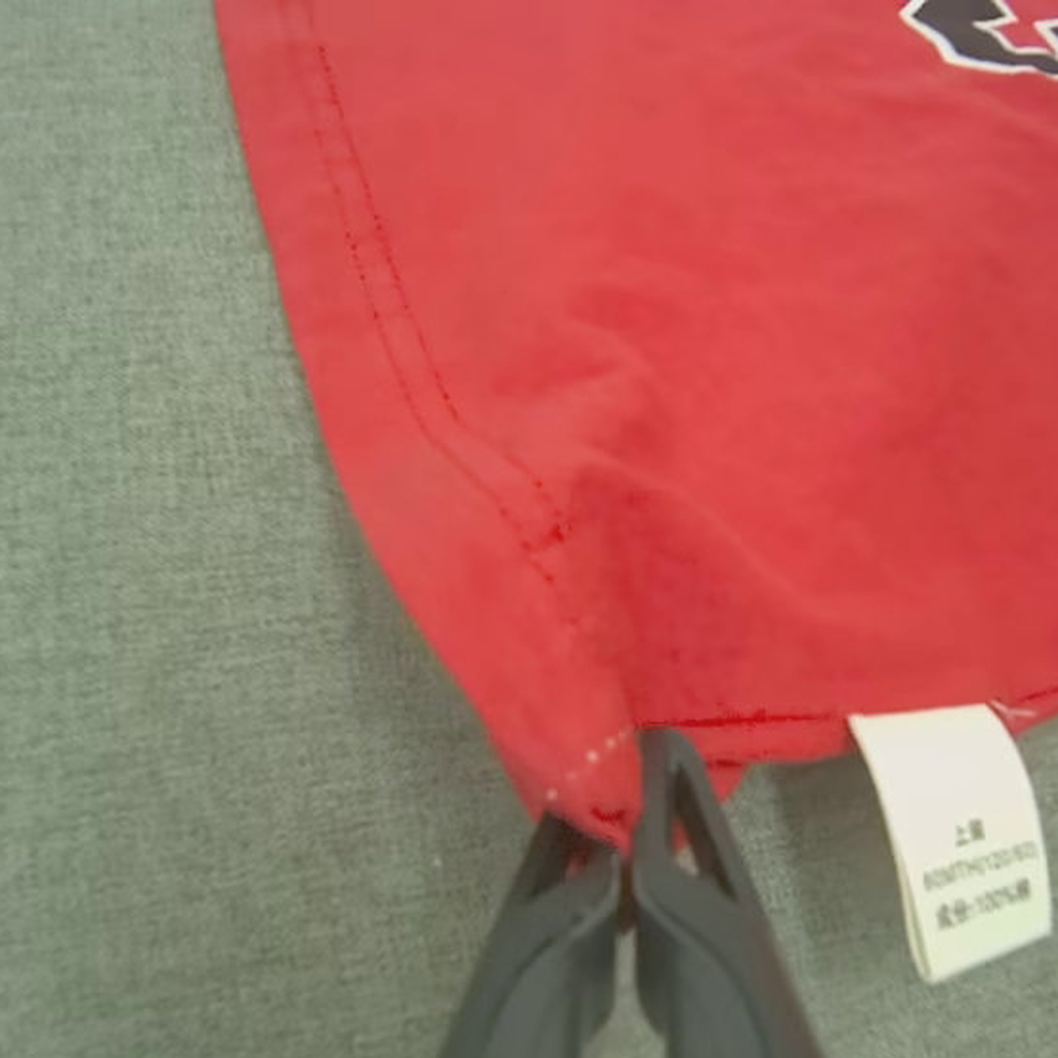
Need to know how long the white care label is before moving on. Approx. 1.2 in
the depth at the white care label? Approx. 4.2 in
